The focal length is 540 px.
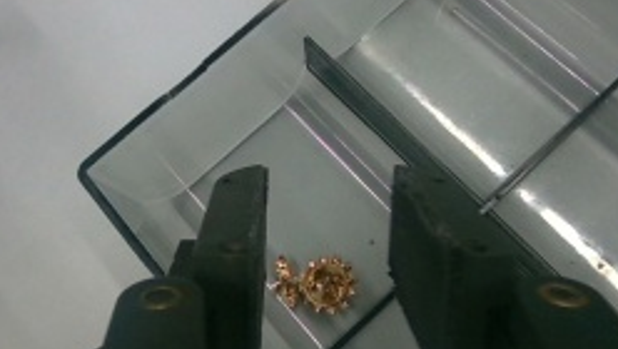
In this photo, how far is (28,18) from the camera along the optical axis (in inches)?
6.89

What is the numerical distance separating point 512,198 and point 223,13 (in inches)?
3.97

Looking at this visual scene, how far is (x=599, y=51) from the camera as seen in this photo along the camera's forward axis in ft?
0.501

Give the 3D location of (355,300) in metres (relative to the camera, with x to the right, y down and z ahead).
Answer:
(0.012, 0.032, 0.140)

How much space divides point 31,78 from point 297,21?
96mm

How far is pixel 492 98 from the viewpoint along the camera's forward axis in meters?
0.152

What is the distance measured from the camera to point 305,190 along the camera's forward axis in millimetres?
149

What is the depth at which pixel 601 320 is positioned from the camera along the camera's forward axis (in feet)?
0.215

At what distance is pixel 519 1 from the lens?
0.159 m

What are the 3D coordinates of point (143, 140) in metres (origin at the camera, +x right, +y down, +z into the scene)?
(-0.036, -0.007, 0.117)

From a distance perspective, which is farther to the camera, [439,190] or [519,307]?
[439,190]

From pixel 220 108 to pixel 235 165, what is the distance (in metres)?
0.026

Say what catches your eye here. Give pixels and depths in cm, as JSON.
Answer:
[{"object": "small gold ornament", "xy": [317, 282], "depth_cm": 13.9}]

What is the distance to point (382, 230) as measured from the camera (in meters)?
0.144

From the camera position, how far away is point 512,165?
5.76 inches

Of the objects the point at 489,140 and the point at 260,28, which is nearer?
the point at 260,28

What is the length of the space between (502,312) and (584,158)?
0.294 ft

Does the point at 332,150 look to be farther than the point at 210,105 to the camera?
Yes
